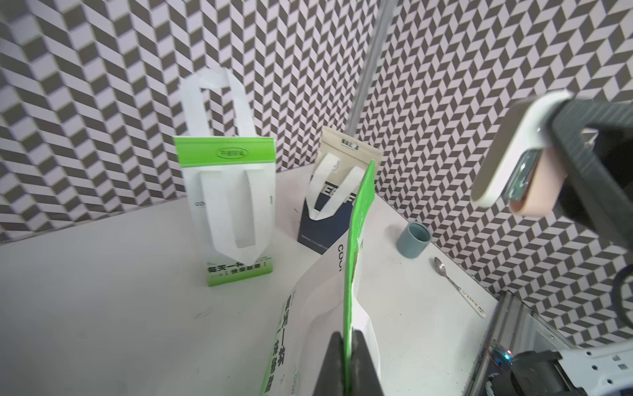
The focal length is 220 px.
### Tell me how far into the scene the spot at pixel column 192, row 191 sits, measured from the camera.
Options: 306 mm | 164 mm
306 mm

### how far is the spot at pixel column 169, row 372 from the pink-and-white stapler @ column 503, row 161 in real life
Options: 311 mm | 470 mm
470 mm

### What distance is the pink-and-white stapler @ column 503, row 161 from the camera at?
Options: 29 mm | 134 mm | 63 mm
134 mm

